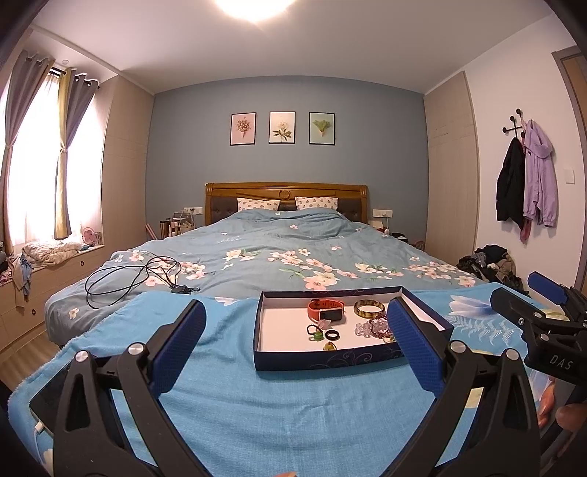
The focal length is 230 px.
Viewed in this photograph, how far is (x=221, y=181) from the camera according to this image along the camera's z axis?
2.426 metres

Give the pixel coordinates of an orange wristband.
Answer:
(325, 309)

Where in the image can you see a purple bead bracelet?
(378, 327)

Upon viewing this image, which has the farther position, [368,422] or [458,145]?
[458,145]

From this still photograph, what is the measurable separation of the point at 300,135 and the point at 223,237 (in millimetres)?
1589

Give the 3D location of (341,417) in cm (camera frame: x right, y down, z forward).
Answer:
(4.5, 18.3, 17.0)

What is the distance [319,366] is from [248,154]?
8.056ft

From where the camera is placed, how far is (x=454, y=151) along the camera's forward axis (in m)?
1.864

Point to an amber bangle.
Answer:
[369, 309]

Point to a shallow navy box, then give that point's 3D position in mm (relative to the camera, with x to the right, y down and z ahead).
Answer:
[316, 361], at (24, 154, 247)

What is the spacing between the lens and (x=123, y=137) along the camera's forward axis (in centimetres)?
181.0

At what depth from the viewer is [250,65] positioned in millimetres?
1942

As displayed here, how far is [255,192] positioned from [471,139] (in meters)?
2.325

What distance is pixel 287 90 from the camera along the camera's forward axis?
7.386ft

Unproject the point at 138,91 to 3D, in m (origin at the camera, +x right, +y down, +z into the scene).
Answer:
(-1.949, -1.788, 1.824)

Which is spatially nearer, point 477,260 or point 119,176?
point 477,260

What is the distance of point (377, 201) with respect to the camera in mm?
2483

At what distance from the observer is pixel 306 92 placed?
225.8 cm

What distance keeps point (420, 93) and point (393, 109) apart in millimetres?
567

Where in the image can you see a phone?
(55,398)

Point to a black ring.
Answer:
(331,335)

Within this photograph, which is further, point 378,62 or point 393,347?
point 378,62

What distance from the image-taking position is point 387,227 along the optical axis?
2.533 metres
